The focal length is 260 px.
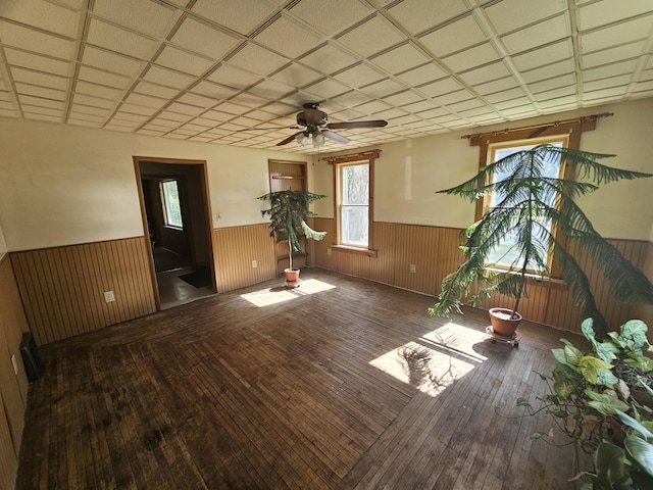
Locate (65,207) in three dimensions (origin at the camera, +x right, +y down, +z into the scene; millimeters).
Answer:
(-3230, -461, 3205)

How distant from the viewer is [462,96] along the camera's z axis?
8.04ft

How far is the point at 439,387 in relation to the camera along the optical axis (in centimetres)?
229

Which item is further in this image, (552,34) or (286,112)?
(286,112)

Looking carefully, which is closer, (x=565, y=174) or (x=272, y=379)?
(x=272, y=379)

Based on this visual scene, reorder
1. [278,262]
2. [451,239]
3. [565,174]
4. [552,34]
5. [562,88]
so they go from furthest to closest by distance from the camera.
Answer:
[278,262] → [451,239] → [565,174] → [562,88] → [552,34]

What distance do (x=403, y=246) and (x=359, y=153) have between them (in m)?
1.95

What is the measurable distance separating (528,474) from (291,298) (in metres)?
3.38

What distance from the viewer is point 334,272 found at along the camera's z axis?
19.2ft

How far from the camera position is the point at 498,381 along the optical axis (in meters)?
2.34

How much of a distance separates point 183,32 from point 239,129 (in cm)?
207

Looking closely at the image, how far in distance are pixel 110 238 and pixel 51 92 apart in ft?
6.42

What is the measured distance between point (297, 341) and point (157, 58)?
282 centimetres

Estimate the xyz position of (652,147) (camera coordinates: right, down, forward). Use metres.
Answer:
(3.25, -0.97, 2.58)

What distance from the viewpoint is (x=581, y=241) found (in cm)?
227

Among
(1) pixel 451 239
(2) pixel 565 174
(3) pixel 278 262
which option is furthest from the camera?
(3) pixel 278 262

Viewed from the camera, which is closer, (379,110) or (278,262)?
(379,110)

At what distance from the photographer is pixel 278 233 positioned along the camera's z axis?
4965 mm

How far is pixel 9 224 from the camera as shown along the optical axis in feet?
9.49

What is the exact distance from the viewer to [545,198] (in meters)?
2.47

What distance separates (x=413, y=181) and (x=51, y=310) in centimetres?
530

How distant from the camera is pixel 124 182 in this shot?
3600mm

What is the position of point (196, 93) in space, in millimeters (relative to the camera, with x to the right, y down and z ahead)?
(-1135, -1322, 2258)
